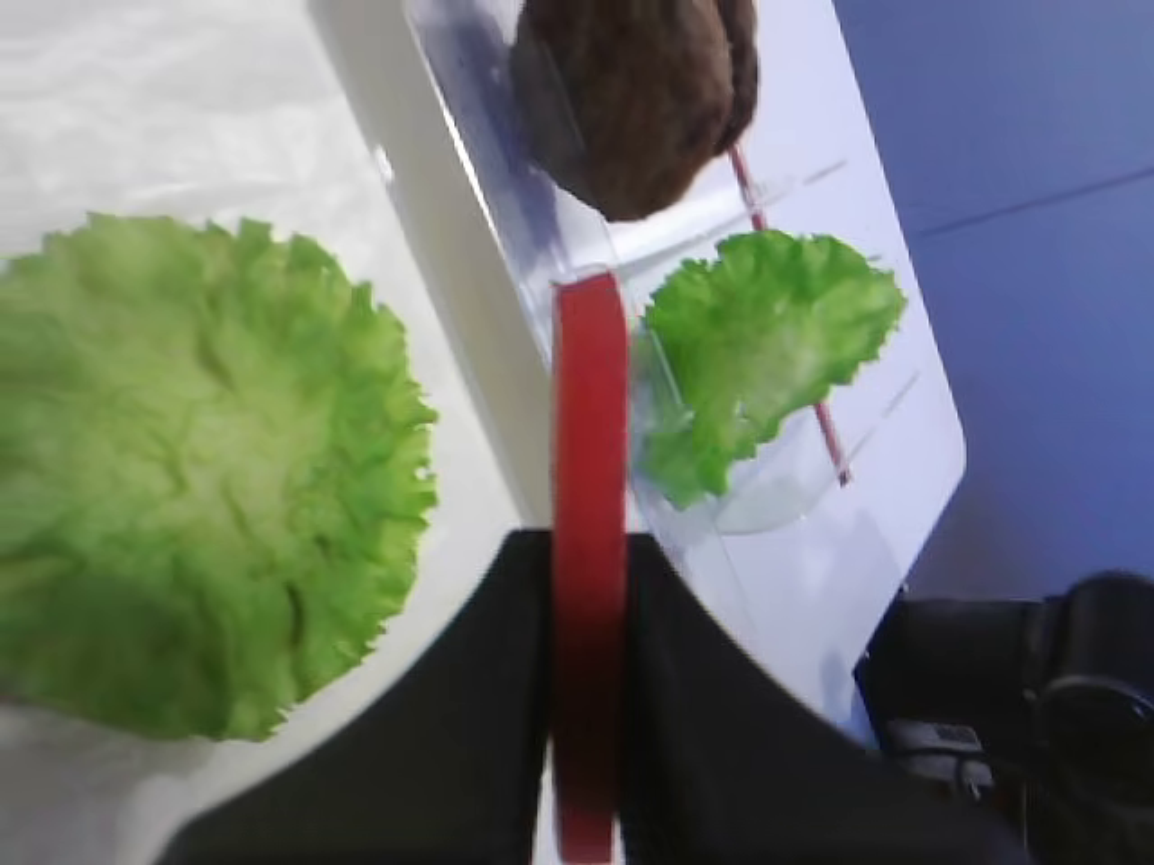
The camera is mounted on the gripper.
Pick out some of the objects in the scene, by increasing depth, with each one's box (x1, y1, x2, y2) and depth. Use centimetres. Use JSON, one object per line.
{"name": "green lettuce", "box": [0, 216, 435, 739], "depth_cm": 19.8}
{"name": "brown meat patty", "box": [510, 0, 759, 222], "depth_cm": 28.4}
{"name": "green lettuce", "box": [640, 231, 905, 508], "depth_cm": 32.3}
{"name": "clear plastic container", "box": [406, 0, 918, 638], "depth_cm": 32.5}
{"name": "white tray", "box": [312, 0, 965, 724], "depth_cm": 43.4}

